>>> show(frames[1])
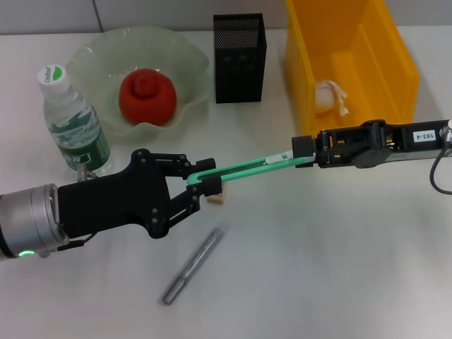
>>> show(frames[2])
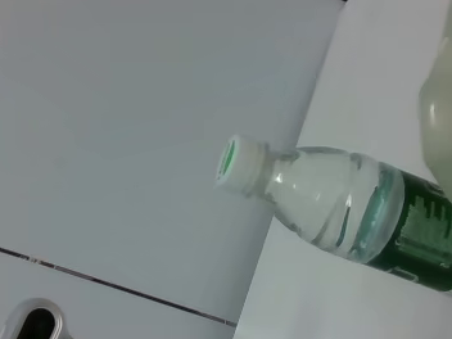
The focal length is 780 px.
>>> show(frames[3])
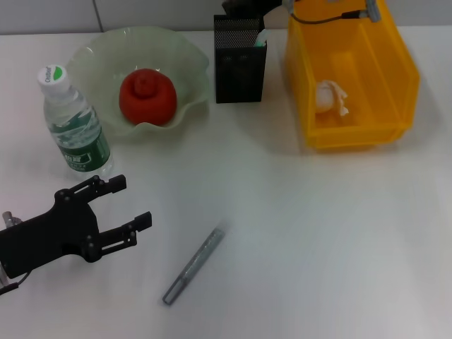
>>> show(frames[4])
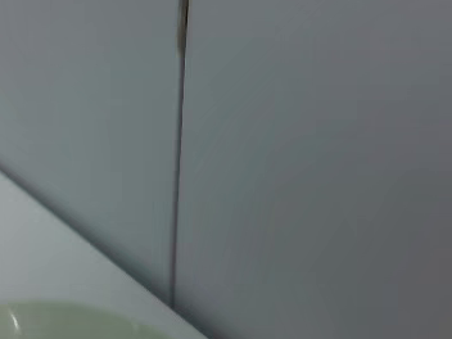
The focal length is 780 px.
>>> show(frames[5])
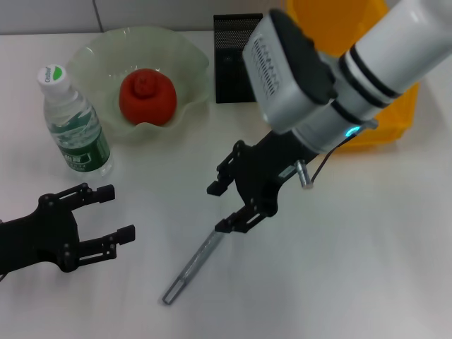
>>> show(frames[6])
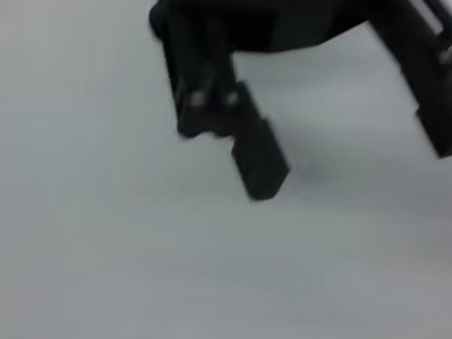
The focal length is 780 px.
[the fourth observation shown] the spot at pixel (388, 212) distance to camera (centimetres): 34
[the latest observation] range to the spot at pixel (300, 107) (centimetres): 37
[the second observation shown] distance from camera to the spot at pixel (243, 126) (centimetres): 89
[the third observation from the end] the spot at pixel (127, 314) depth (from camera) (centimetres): 47
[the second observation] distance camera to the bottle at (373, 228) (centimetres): 43
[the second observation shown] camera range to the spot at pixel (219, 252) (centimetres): 88
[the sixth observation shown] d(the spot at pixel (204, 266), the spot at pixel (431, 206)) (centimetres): 10
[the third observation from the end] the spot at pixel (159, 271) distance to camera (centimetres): 48
